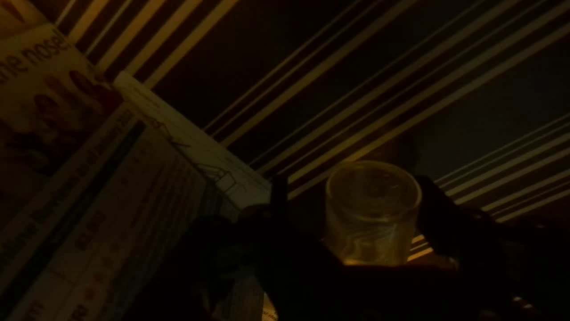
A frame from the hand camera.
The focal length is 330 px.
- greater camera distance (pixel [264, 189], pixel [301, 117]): Pixel [264, 189].
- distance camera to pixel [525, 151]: 16.1 cm.
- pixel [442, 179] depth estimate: 17.3 cm.
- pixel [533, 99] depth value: 14.5 cm.
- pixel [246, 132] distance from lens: 16.1 cm.
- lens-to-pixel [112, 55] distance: 14.0 cm.
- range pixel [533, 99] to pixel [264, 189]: 13.4 cm.
